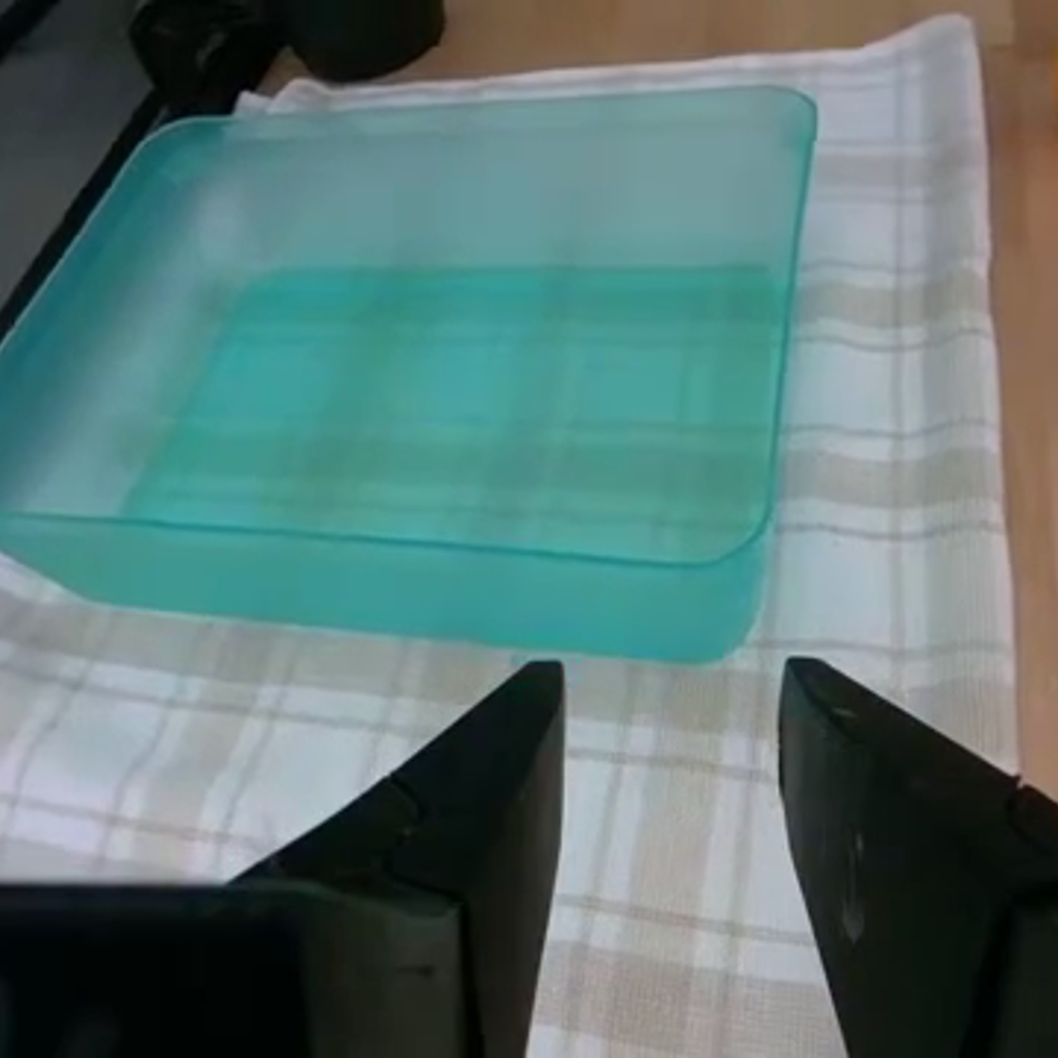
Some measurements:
Question: how wide would u say the teal tupperware near (377, 395) is
Answer: 0.256 m

Question: Tell me the distance from the viewpoint to the teal tupperware near (377, 395).
Answer: 0.357 m

